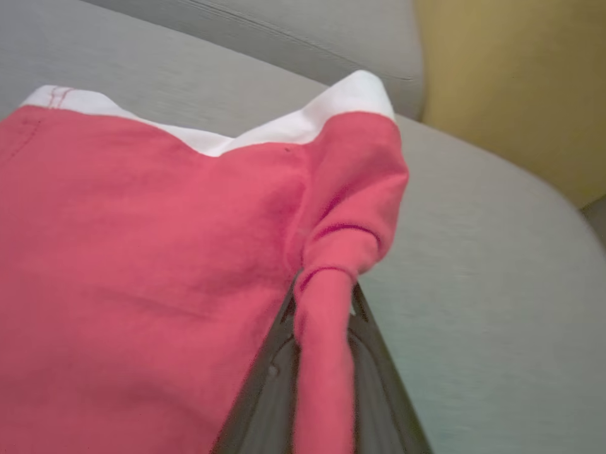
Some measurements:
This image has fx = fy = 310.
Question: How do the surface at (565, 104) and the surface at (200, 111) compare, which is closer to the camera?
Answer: The surface at (200, 111).

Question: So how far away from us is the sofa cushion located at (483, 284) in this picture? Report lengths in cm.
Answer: 20.7 centimetres.

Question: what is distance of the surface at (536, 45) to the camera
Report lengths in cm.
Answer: 31.8 centimetres.

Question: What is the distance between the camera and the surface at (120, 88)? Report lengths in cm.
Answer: 19.5 centimetres.

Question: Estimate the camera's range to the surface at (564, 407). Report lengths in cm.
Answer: 17.4 centimetres.

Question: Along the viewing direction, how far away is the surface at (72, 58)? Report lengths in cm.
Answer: 19.8 centimetres.

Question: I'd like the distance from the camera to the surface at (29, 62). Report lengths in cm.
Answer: 18.4 centimetres.

